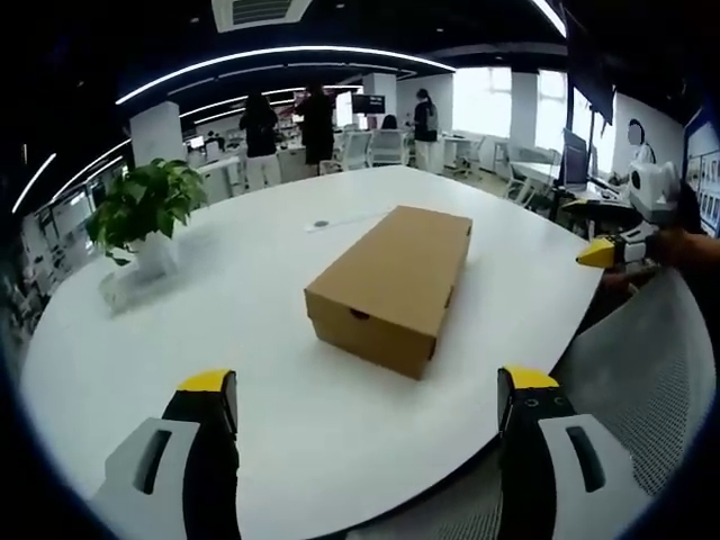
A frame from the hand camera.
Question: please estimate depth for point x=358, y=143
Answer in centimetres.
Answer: 278.5

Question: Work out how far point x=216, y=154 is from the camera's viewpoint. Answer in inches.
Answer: 157.5

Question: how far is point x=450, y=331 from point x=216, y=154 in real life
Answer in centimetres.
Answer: 565.3

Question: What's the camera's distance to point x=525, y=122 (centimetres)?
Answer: 348.3

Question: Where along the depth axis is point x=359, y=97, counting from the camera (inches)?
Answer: 127.0

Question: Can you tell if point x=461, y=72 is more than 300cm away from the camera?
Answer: yes

